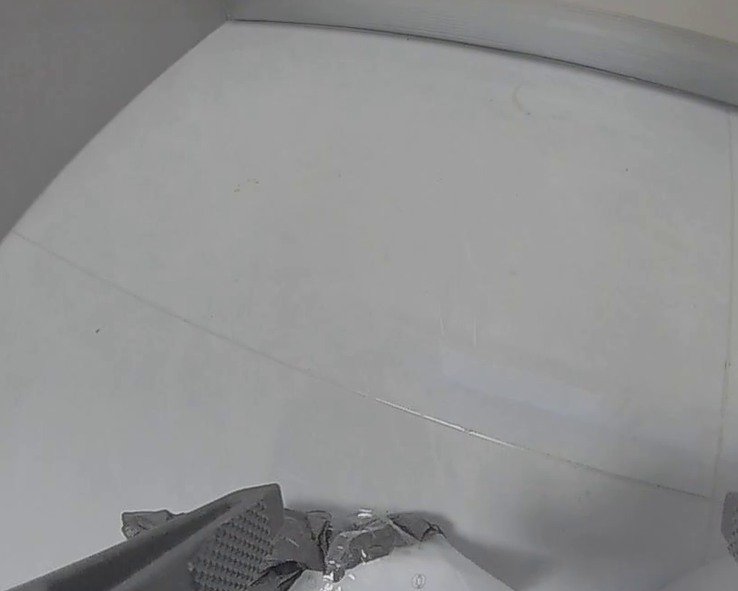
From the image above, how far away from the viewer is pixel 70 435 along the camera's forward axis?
382 mm

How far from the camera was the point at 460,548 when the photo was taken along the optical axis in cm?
27.9

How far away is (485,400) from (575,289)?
119 millimetres

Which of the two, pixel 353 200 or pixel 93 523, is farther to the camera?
pixel 353 200

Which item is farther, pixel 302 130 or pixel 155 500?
pixel 302 130

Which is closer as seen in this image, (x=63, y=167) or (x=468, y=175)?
(x=468, y=175)

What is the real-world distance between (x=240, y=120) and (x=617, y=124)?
438mm

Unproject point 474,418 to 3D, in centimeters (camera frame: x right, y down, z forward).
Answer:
(7.1, 8.7, 32.1)

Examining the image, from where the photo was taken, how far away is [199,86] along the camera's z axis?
0.620 meters

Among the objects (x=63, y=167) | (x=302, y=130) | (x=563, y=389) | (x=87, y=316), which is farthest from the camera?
(x=63, y=167)

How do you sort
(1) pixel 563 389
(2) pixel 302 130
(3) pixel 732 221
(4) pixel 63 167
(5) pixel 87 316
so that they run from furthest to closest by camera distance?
(4) pixel 63 167 > (2) pixel 302 130 > (5) pixel 87 316 > (3) pixel 732 221 > (1) pixel 563 389

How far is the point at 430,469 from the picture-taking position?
0.310 metres

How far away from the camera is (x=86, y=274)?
1.557 feet

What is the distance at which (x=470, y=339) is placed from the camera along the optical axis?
1.155 ft

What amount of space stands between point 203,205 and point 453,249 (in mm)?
265

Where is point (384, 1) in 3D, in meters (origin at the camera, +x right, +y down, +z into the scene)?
(0.005, -0.388, 0.565)

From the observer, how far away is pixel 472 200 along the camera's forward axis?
42.2 centimetres

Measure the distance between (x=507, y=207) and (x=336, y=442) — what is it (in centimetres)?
24.9

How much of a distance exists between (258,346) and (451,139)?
27.8cm

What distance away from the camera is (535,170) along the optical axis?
1.402 feet

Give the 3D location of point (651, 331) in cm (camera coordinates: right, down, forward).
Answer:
(21.6, 3.1, 32.0)

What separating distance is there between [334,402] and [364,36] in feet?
1.672

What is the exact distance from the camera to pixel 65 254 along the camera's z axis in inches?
19.64
